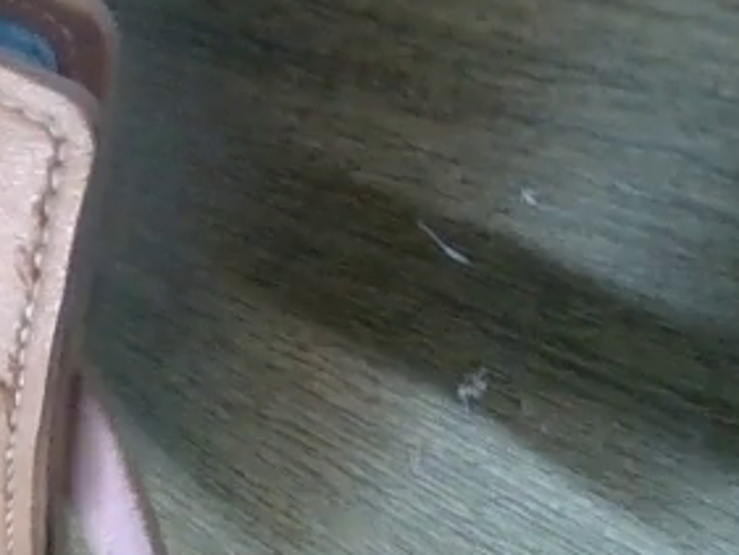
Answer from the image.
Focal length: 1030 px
The photo places point [298, 106] at a depth of 14 cm.
The photo places point [90, 140] at a depth of 10 cm.
The photo places point [332, 432] at a depth of 15 cm.
